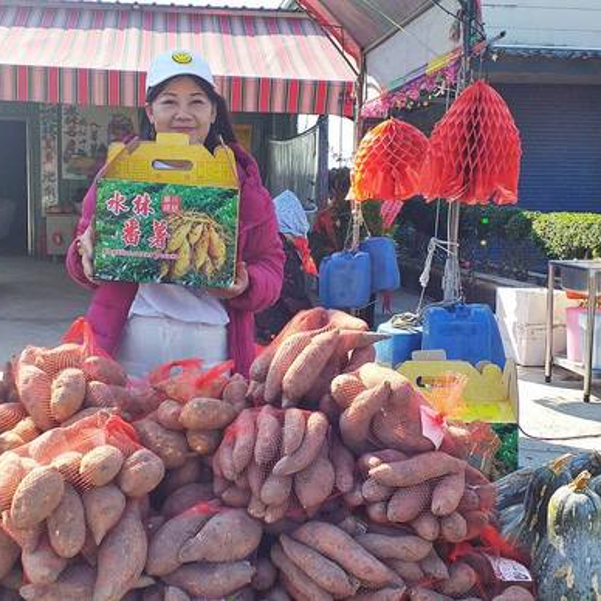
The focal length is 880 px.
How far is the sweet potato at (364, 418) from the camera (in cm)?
188.5
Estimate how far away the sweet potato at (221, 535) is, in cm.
174.0
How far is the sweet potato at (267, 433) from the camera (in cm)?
180.4
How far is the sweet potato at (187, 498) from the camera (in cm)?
187.7
